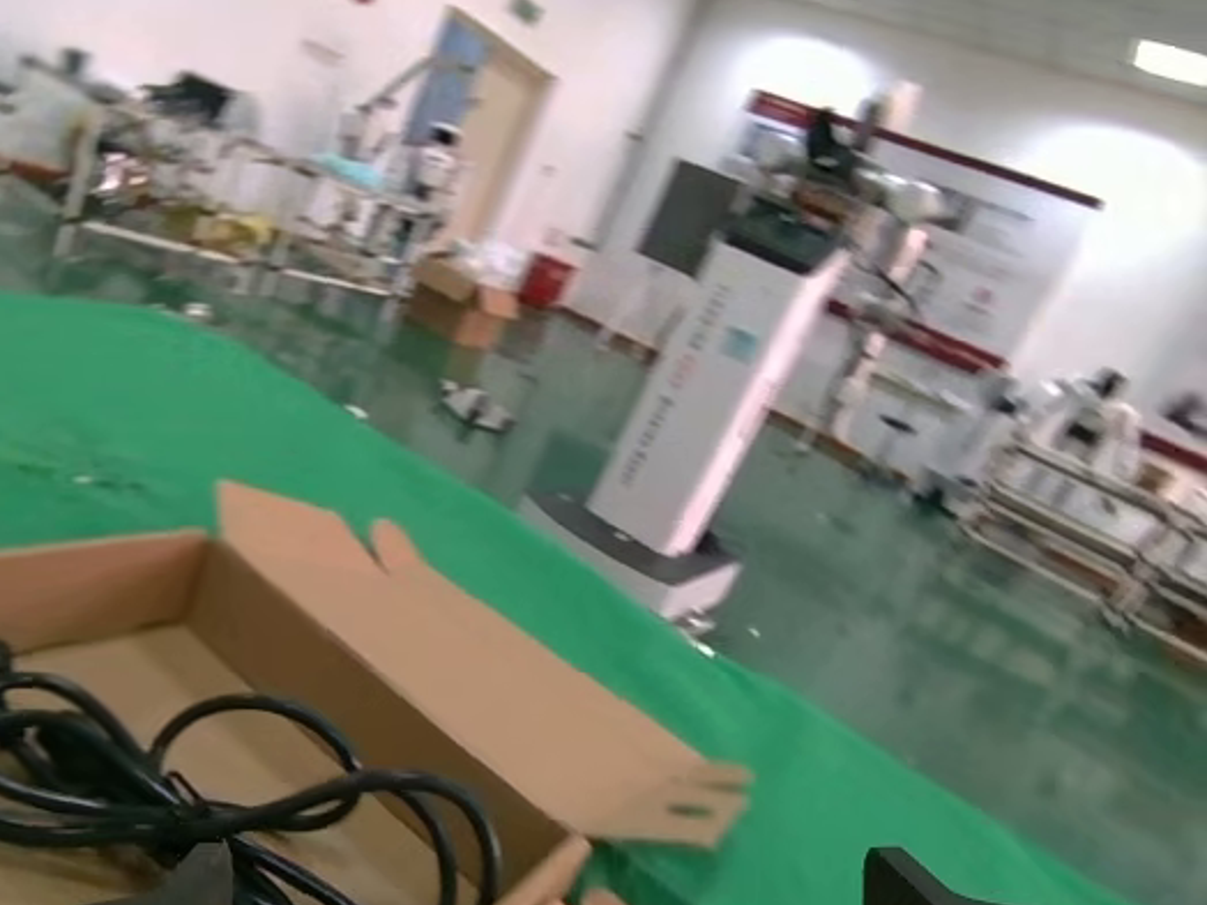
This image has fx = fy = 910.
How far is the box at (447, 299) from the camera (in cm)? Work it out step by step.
Physical span ≈ 65.4 cm
Endpoints: (415, 283), (504, 328)
Span in the image = √((504 − 415)² + (328 − 283)²) = 100 px
Depth = focal length × physical span / span in the image = 910 × 65.4 / 100 = 595.1 cm
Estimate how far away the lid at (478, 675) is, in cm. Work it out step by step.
Physical span ≈ 31.1 cm
Endpoints: (220, 494), (716, 842)
Span in the image = √((716 − 220)² + (842 − 494)²) = 606 px
Depth = focal length × physical span / span in the image = 910 × 31.1 / 606 = 46.7 cm
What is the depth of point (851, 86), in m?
6.218
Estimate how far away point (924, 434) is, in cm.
617.2
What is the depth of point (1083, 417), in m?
5.757
